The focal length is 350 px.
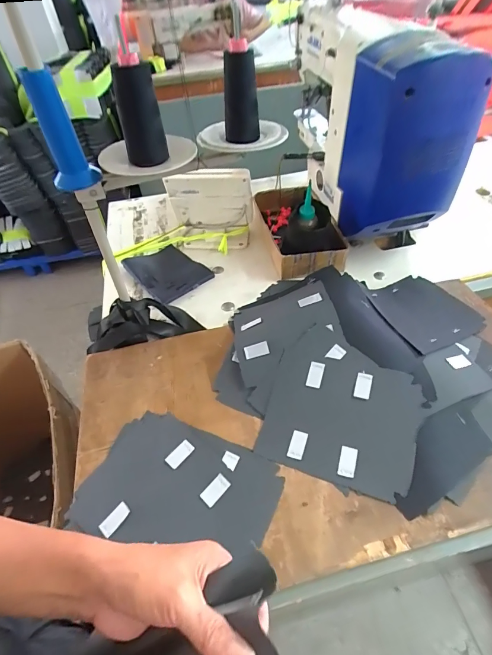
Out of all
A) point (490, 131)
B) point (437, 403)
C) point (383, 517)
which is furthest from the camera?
point (490, 131)

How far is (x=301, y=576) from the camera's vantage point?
395mm

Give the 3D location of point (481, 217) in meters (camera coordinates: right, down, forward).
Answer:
(0.567, -0.266, 0.848)

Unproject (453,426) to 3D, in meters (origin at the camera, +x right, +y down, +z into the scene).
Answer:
(0.282, 0.135, 0.479)

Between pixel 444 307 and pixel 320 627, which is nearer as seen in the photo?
pixel 444 307

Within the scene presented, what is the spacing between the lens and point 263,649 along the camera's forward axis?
0.200 m

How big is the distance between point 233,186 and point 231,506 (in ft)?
1.924

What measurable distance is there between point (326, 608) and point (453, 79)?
4.018ft

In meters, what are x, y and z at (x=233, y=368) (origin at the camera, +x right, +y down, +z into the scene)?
(-0.019, 0.065, 0.552)

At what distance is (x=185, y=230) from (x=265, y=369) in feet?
1.576

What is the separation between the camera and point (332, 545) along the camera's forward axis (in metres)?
0.414

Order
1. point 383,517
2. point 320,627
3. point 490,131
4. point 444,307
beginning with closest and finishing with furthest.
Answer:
point 383,517 < point 444,307 < point 320,627 < point 490,131

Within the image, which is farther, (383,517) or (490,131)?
(490,131)

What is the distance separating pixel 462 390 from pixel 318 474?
9.64 inches

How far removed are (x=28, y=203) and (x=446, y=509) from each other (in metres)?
2.673

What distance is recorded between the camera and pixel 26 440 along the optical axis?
1019 millimetres

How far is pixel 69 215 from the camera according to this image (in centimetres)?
214.7

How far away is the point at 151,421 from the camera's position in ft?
1.741

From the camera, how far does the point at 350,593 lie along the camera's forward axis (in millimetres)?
997

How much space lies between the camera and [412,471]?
45.0 cm

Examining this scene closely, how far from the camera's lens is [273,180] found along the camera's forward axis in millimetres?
1018

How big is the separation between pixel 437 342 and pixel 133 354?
51.1 centimetres

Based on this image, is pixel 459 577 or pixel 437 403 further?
pixel 459 577
